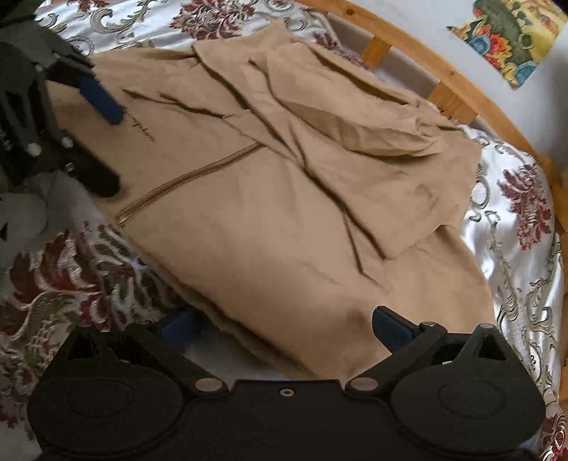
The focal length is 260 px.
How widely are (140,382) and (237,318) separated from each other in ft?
0.319

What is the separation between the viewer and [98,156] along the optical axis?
17.4cm

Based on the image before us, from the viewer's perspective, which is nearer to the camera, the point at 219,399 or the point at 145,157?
the point at 219,399

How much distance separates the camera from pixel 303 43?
322 mm

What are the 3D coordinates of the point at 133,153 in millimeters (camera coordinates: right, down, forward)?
(-133, -77, 189)

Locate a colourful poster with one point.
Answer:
[514,38]

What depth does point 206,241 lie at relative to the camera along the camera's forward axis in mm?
167

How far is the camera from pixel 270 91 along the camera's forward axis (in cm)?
27.4

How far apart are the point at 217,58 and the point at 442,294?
1.194 ft

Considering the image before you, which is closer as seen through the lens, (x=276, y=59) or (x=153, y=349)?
(x=153, y=349)

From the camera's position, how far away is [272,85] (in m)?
0.273

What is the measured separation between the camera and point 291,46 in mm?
306

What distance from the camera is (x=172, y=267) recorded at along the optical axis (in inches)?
5.92

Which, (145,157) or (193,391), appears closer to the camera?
(193,391)

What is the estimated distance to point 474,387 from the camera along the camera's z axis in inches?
1.76

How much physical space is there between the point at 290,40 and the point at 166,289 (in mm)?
387

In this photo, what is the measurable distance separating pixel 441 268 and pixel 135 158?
283mm

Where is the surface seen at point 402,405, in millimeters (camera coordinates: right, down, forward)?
(23, 34, 44)
